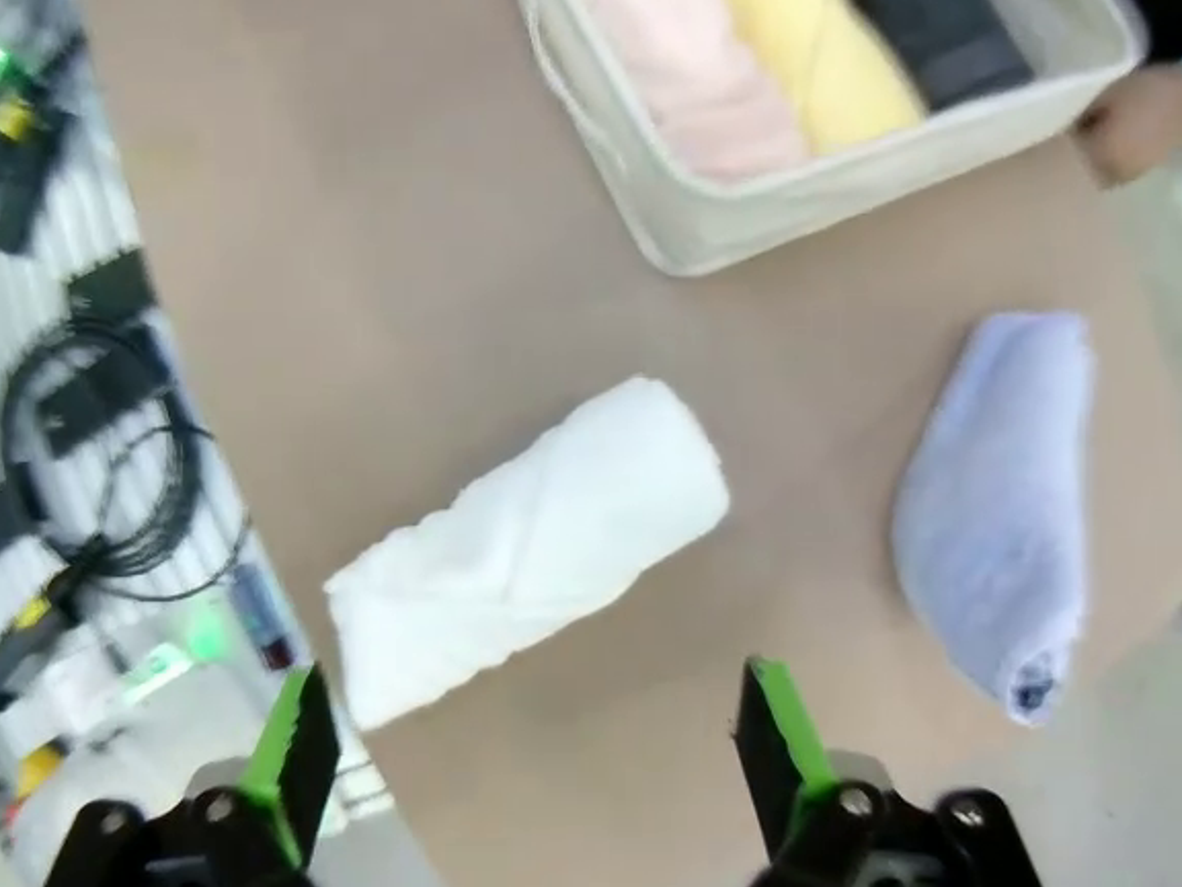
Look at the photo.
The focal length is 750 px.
the white roll located at (546, 541) aperture needed (inches)	3.2
depth of the light blue towel located at (988, 530) (inches)	11.5
the white roll located at (546, 541) distance from lens (inches)	13.5
